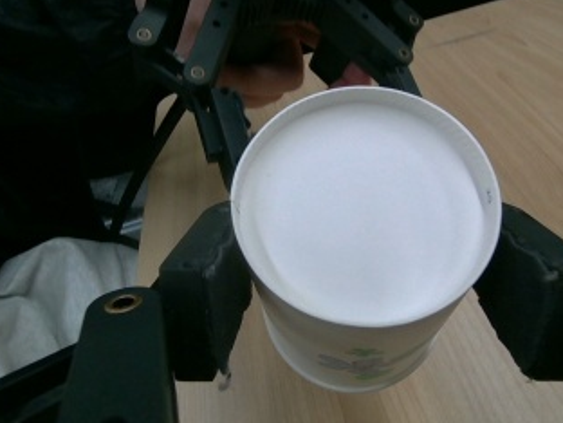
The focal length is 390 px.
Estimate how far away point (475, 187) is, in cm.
8.6
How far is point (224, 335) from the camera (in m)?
0.076
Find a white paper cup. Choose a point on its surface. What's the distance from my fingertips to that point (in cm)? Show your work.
Where the fingertips would meet: pixel (358, 228), depth: about 11.2 cm
White paper cup: pixel (365, 228), depth: about 8.4 cm
Ahead = object depth - fingertip depth = 8.4 - 11.2 = -2.8 cm
Right of the fingertips: about -0.1 cm
Down from the fingertips: about -0.2 cm
Total distance = sqrt(ahead^2 + right^2 + down^2) = sqrt((-2.8)^2 + (-0.1)^2 + (-0.2)^2) = 2.8 cm
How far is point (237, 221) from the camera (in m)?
0.081
